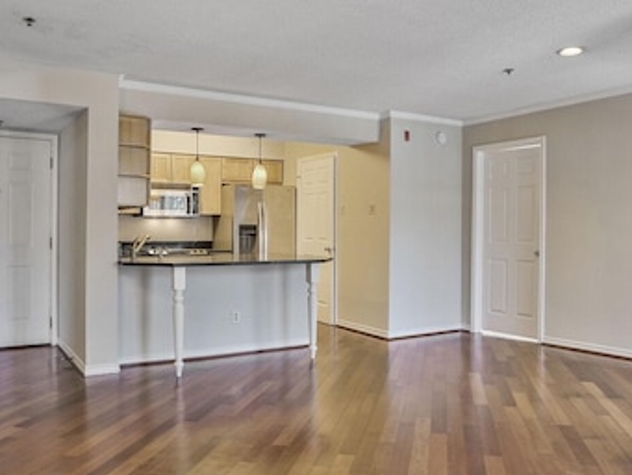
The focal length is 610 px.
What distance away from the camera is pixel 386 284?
621 centimetres

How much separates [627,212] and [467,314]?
2.14 metres

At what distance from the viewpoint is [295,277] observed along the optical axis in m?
5.87

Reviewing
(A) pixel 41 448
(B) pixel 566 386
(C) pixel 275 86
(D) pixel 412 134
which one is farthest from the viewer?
(D) pixel 412 134

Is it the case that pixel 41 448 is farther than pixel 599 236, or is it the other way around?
pixel 599 236

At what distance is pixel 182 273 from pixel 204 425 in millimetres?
1500

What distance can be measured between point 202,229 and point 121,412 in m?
4.33

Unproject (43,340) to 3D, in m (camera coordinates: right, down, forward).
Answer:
(-2.54, 0.97, 6.20)

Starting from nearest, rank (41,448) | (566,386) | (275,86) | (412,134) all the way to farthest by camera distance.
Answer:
(41,448), (566,386), (275,86), (412,134)

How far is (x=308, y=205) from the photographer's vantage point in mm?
7629

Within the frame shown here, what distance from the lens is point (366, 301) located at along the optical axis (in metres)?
6.55

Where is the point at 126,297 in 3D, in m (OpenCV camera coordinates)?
(-1.49, 0.48, 5.16)

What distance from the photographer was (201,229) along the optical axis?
8.02 metres

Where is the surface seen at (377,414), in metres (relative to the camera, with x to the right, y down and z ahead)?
(0.38, 1.07, 3.67)

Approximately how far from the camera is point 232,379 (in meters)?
4.66

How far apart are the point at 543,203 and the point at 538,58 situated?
189cm

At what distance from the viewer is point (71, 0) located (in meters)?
3.36

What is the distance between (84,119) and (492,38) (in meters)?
3.12

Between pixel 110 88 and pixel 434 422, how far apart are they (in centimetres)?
337

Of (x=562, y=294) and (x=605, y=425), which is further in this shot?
(x=562, y=294)

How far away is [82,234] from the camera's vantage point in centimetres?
499

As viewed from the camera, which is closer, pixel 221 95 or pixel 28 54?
pixel 28 54

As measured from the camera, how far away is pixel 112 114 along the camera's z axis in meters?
4.82
